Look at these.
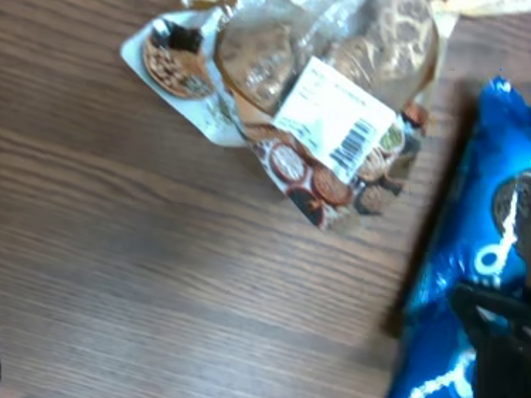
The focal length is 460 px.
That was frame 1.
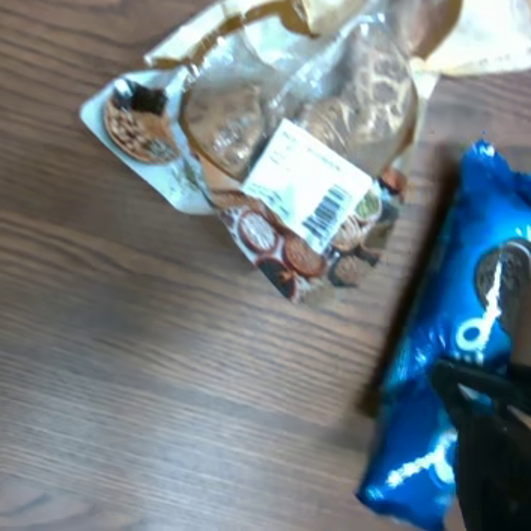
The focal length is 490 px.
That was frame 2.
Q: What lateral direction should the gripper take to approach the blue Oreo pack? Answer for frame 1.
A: right
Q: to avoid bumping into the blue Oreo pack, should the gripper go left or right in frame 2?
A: left
